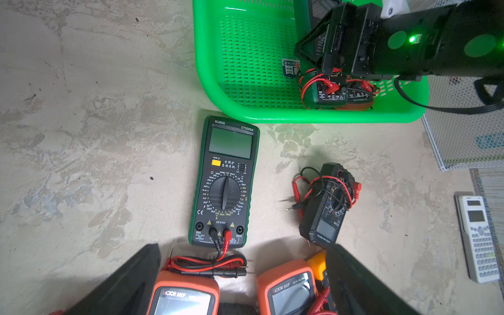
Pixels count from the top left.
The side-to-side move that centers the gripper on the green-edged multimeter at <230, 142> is 0.023 meters to the left.
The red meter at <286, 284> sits 0.176 meters from the gripper's fingertips.
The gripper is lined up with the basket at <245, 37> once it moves 0.001 meters to the right and 0.118 meters up.
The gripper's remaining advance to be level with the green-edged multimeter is 0.174 meters.
